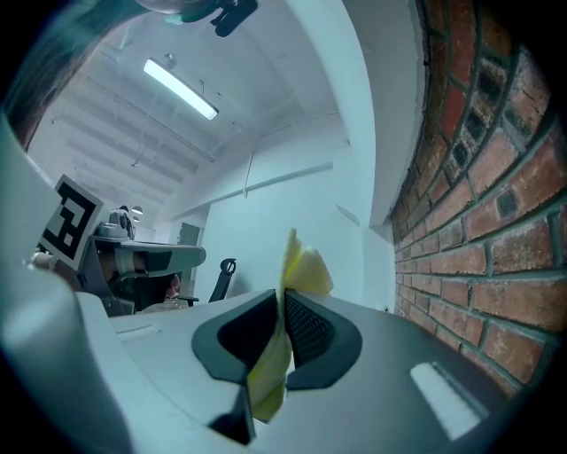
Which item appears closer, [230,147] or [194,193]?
[230,147]

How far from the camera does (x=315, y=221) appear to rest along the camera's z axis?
3.898ft

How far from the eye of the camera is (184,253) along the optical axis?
0.422ft

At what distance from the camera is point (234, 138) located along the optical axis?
93.00 inches

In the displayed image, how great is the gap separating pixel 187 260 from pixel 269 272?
1.20 meters

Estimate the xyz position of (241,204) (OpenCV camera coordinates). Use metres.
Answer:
(-0.577, -0.279, 1.844)

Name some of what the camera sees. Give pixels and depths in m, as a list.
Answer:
- yellow cloth (306, 270): 0.117 m

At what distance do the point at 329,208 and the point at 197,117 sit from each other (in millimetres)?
2800

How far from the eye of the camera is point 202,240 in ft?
6.94

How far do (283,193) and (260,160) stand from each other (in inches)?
31.89

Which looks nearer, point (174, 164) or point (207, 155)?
point (207, 155)

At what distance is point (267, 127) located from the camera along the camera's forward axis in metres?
2.08

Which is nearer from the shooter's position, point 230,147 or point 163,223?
point 230,147

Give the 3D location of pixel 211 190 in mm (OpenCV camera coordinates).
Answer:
(-1400, -670, 2425)

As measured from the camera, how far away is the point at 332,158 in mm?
1187

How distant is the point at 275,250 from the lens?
130.5cm

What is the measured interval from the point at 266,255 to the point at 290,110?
86.13 inches

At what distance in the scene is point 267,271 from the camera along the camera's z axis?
1.26 m
